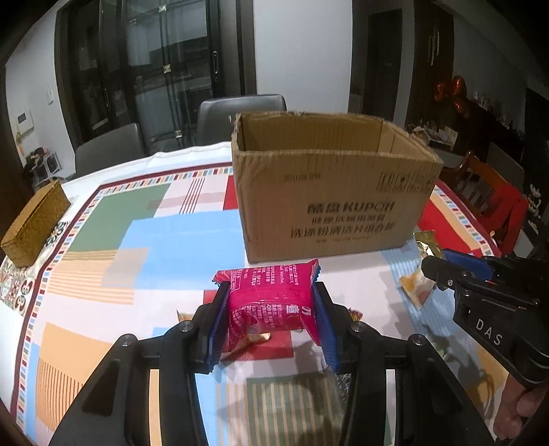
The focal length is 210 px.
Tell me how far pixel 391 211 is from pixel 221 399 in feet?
0.880

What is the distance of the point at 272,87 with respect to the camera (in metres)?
1.048

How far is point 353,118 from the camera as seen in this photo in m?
0.267

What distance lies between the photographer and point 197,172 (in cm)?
46.0

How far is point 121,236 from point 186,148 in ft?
4.293

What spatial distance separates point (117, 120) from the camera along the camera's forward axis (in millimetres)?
1149

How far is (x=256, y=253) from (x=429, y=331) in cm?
23.9

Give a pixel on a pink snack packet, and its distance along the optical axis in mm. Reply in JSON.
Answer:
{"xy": [274, 302], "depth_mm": 94}

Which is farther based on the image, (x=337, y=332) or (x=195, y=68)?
(x=195, y=68)

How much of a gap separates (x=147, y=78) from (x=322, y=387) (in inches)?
66.64

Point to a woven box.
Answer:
(34, 223)

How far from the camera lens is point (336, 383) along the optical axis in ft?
0.497

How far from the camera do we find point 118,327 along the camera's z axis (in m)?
0.193

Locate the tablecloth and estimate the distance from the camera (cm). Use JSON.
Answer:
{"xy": [164, 247], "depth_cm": 29.0}

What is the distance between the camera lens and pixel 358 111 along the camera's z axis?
2.846m

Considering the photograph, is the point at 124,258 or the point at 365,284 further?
the point at 124,258

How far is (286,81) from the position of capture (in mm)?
1024

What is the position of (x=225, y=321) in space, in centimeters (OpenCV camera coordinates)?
(-2.1, 3.9, 8.8)

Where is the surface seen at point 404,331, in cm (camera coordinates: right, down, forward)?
(15.1, 11.2, 18.8)

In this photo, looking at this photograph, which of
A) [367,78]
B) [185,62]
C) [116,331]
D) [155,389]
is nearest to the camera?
[155,389]
